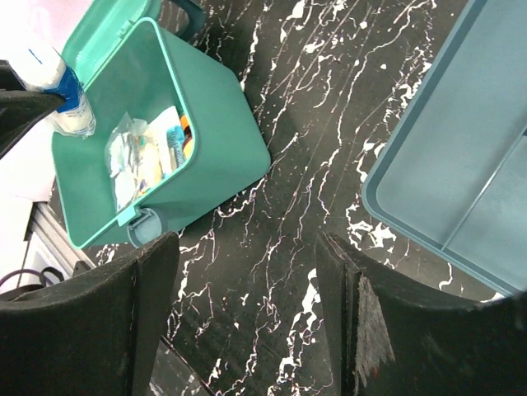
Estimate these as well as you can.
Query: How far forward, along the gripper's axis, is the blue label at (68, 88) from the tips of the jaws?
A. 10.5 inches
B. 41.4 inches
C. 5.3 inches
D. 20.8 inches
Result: C
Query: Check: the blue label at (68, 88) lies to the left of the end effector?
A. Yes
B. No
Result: A
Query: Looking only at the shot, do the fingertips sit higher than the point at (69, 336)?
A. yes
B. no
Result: A
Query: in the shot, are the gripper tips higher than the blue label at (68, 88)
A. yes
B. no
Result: B
